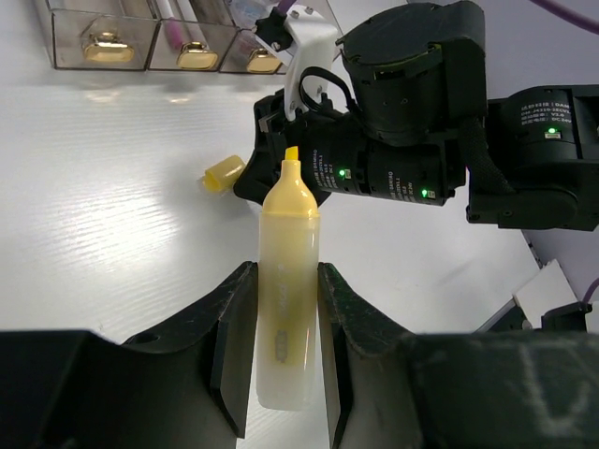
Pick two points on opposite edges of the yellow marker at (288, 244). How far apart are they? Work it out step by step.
True span ≈ 10.4 cm
Edges: (284, 409), (291, 148)
Apparent span = √((291 − 284)² + (409 − 148)²) = 261 px
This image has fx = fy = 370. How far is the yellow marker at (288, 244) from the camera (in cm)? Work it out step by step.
Depth = focal length × true span ÷ apparent span = 370 × 10.4 ÷ 261 = 14.7 cm
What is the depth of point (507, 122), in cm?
21.7
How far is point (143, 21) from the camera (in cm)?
30.1
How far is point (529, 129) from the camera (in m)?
0.21
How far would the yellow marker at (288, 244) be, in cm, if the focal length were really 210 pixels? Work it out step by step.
Depth = focal length × true span ÷ apparent span = 210 × 10.4 ÷ 261 = 8.4 cm
